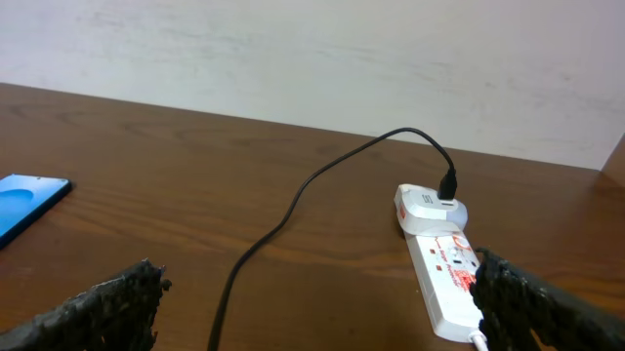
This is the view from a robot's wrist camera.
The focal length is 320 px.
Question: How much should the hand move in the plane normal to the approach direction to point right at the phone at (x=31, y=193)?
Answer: left 310 mm, down 93 mm

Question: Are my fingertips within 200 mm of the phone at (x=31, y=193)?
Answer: no

